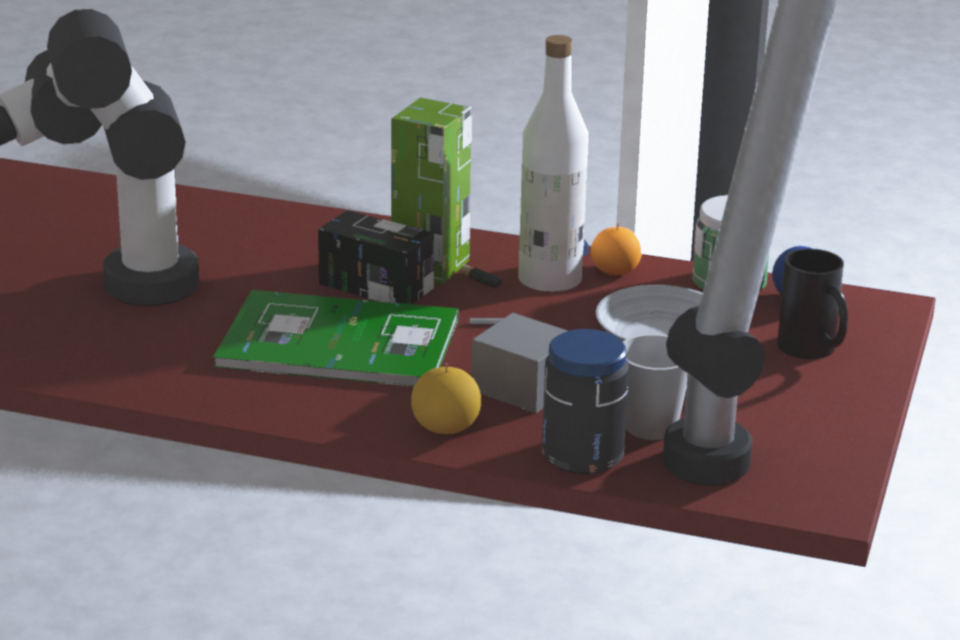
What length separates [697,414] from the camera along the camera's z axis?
7.042 ft

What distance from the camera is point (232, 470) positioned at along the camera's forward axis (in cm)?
391.1

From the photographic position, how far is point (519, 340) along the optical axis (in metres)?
2.294

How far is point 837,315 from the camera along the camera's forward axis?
2396mm

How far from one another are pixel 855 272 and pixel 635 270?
7.166ft

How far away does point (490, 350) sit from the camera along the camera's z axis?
7.501 feet

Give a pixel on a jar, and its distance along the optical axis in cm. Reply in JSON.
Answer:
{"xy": [585, 401], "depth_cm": 213.1}

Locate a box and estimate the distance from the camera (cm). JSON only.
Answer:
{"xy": [375, 258], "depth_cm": 248.4}

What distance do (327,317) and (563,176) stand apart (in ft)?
1.038

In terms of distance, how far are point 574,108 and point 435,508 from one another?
147.8 centimetres

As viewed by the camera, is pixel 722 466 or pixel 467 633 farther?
pixel 467 633

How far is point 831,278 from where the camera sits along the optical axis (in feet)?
7.740

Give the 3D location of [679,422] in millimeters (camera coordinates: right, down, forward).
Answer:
(205, 105, 2203)

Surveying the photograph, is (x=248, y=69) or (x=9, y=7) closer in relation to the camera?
(x=248, y=69)

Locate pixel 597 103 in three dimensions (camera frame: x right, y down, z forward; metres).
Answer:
(0.303, -0.558, 5.534)

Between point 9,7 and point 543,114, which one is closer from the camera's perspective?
point 543,114

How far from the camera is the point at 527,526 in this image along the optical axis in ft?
12.348

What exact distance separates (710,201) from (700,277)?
0.298 ft

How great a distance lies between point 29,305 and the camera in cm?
248.4
